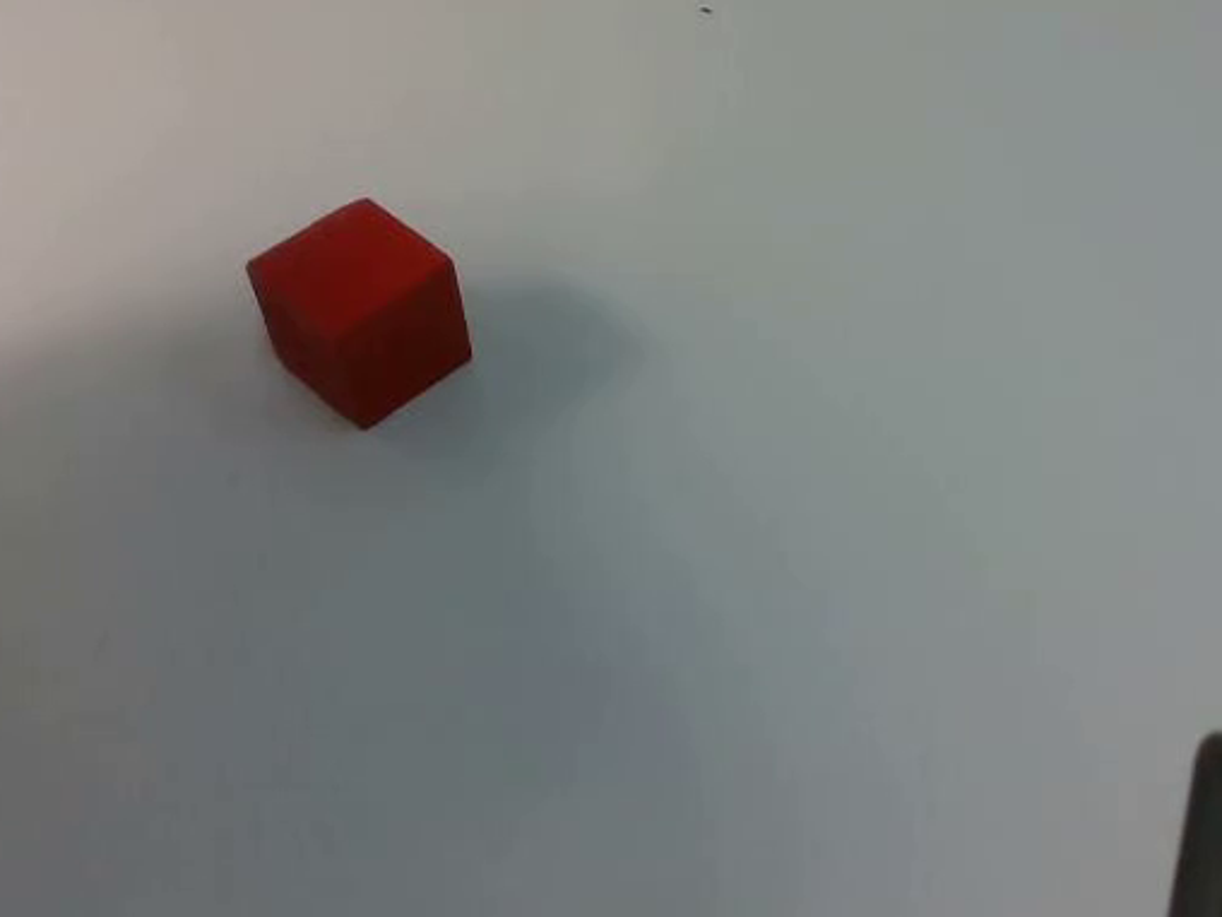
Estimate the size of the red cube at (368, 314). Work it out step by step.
True span ≈ 6.7 cm
Edge pixels: (310, 226), (421, 393)
Span in pixels = sqrt((421 - 310)^2 + (393 - 226)^2) = 201 px
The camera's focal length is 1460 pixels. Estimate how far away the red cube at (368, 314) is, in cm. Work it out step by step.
Distance = focal length * true span / span in pixels = 1460 * 6.7 / 201 = 48.7 cm
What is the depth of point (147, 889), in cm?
40.2
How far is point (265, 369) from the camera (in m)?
0.528
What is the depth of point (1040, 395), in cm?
51.7
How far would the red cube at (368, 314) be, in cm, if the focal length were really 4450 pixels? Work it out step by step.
Distance = focal length * true span / span in pixels = 4450 * 6.7 / 201 = 148.3 cm
